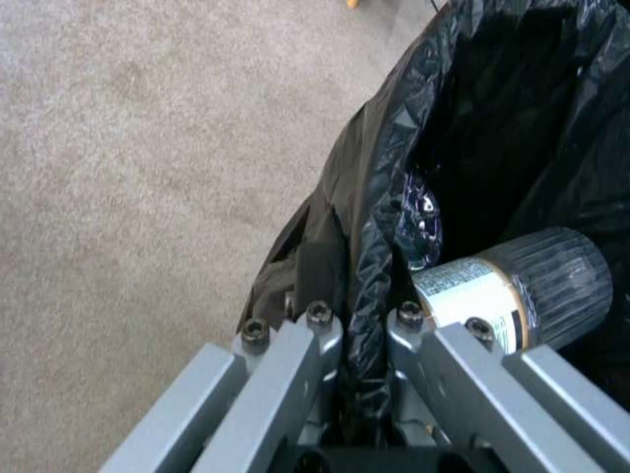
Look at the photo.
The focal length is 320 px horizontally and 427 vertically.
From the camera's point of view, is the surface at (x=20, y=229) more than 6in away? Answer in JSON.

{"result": true}

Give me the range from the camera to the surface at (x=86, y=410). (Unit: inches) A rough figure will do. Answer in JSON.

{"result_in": 14}

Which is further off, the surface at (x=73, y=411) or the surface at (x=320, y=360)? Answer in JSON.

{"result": "surface at (x=73, y=411)"}

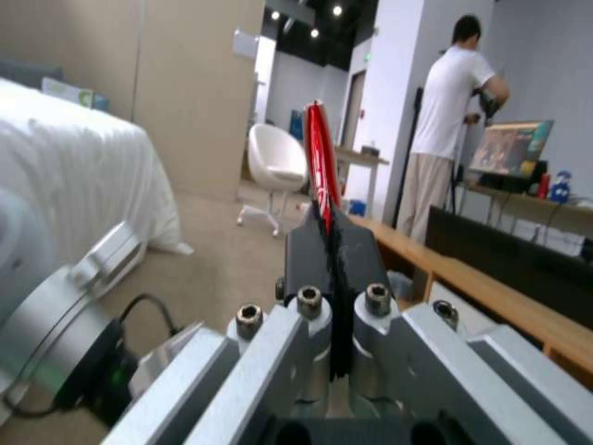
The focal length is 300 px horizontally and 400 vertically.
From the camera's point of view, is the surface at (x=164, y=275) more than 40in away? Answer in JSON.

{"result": true}

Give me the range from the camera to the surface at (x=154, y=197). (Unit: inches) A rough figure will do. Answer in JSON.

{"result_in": 69}

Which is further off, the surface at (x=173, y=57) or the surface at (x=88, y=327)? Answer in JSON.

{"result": "surface at (x=173, y=57)"}

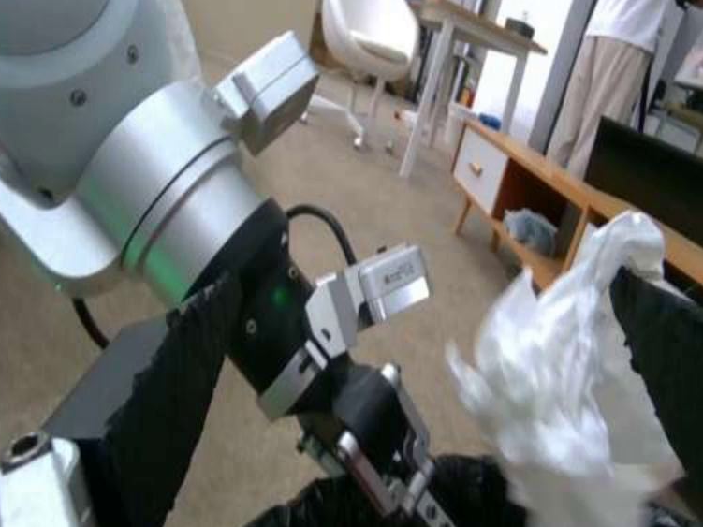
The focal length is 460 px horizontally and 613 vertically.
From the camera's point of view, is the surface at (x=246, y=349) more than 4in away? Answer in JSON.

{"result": true}

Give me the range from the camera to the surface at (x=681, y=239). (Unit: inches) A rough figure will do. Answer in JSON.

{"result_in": 47}

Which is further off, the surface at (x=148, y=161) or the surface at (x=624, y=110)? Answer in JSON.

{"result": "surface at (x=624, y=110)"}

